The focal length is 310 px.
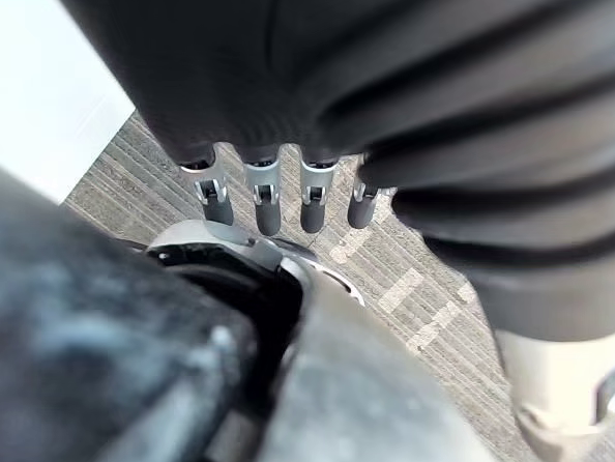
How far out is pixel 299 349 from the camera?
0.241 feet

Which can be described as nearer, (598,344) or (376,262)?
(598,344)

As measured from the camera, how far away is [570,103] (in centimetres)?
5.9

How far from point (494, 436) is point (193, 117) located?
0.969 metres

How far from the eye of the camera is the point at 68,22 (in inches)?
19.10

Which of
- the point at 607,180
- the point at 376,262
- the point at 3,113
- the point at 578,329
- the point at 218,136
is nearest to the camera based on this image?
the point at 607,180

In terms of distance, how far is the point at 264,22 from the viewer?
0.204ft

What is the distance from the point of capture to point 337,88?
73 mm

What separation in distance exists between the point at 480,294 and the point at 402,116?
58 mm

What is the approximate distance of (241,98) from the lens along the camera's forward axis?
84 millimetres

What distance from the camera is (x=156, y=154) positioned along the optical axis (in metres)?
0.709

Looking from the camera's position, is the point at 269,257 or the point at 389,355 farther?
the point at 269,257

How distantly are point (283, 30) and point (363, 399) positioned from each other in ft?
0.251

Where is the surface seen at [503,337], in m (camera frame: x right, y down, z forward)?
(0.066, 0.036, 0.103)

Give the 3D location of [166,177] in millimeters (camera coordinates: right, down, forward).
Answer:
(-315, -119, 713)

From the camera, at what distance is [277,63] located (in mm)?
71

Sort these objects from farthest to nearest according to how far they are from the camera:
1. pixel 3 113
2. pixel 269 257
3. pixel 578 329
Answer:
pixel 3 113 > pixel 269 257 > pixel 578 329

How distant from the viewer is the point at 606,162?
6.3 cm

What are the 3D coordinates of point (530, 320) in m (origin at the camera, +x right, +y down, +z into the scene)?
(0.061, 0.024, 0.084)

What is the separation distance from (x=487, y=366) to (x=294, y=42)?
0.855 m

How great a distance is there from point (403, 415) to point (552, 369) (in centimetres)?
6.6

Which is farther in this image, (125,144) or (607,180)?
(125,144)
